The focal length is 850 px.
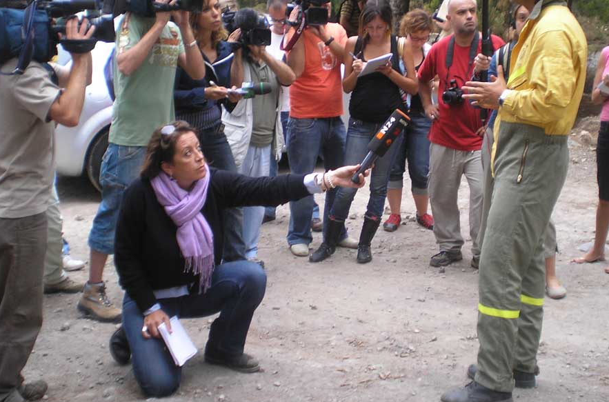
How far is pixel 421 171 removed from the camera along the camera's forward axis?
23.3 feet

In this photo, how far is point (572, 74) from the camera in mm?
3692

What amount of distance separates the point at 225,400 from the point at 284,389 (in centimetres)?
30

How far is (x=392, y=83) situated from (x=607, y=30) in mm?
14287

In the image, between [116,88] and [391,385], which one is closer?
[391,385]

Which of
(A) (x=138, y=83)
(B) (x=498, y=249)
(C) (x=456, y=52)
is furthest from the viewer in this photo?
(C) (x=456, y=52)

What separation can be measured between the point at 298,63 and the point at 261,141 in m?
0.67

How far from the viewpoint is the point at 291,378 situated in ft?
14.4

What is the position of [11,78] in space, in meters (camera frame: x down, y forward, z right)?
(-0.52, 3.61, -1.24)

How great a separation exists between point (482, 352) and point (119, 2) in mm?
2683

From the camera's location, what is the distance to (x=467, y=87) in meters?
4.08

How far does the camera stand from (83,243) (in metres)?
6.74

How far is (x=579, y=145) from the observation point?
10242 millimetres

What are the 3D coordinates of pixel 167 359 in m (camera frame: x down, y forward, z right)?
(0.78, 4.20, -0.67)

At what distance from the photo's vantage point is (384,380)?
438 centimetres

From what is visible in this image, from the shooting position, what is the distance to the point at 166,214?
4.19 metres

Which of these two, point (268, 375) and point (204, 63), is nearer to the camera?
point (268, 375)

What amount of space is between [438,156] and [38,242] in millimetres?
3343

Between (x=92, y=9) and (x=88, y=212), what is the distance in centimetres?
395

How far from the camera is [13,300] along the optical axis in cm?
378

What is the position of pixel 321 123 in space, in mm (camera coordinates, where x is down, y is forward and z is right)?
(-591, 6491, 127)

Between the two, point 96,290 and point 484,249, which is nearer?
point 484,249

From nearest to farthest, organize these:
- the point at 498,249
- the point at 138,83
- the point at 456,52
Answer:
the point at 498,249 → the point at 138,83 → the point at 456,52
